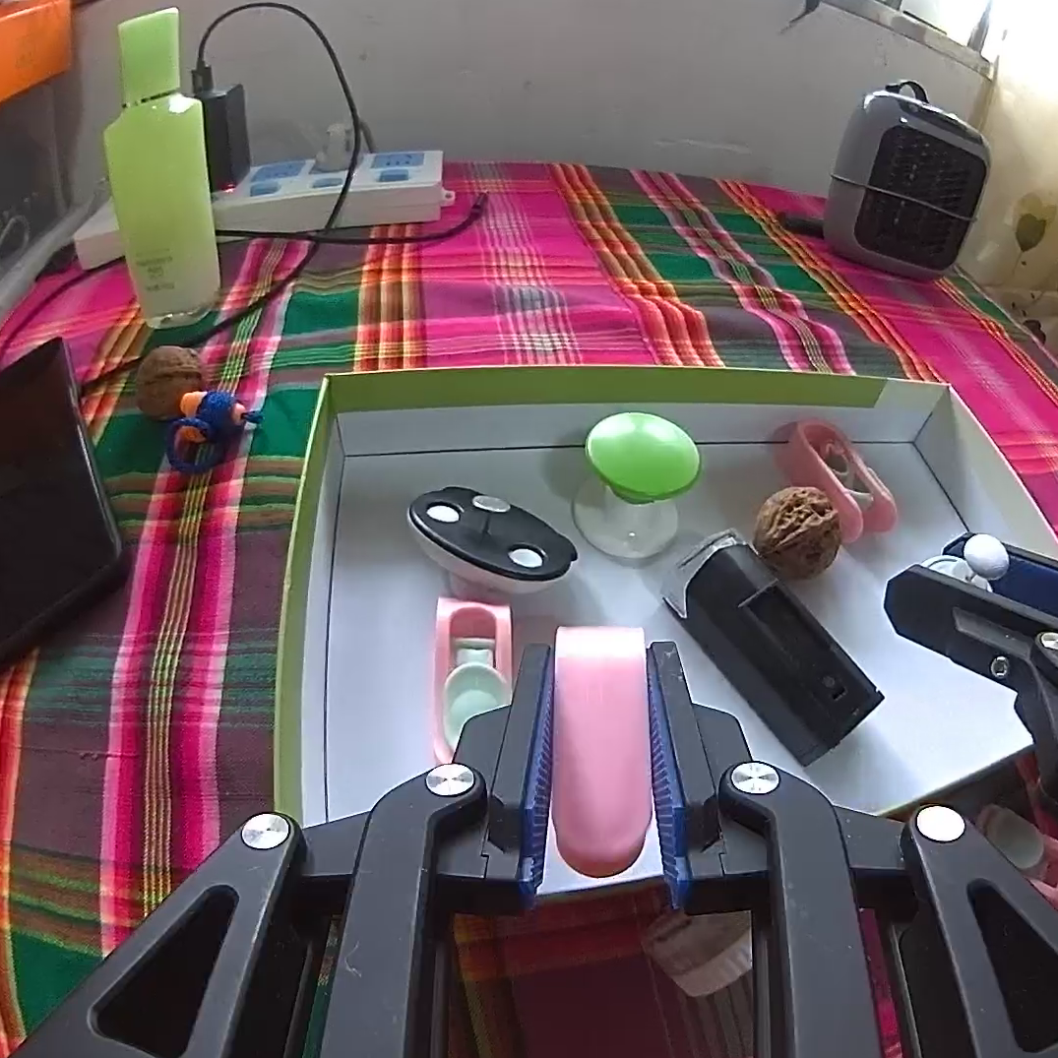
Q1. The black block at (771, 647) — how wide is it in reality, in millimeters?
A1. 28 millimeters

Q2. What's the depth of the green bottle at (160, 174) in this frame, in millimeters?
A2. 181 millimeters

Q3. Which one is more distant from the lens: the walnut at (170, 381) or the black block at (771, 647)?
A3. The walnut

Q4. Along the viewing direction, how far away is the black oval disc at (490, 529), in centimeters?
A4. 16.1 centimeters

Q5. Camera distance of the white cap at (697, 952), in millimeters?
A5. 96 millimeters

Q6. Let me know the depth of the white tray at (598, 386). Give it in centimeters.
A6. 19.3 centimeters

